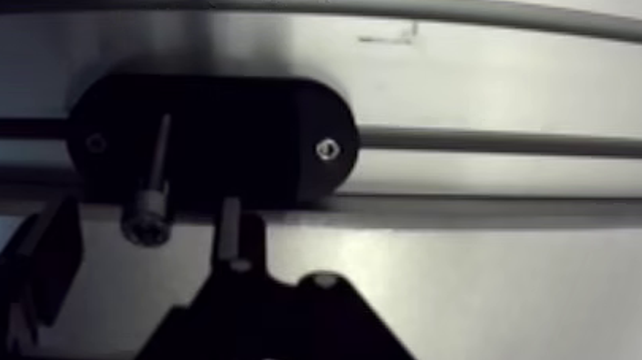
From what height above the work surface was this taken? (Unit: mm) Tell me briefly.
The camera is at 197 millimetres.
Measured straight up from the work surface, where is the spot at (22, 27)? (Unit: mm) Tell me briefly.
Its height is 0 millimetres.
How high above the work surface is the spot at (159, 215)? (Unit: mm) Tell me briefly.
Its height is 52 millimetres.
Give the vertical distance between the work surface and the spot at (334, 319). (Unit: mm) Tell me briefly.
It's 110 millimetres up.
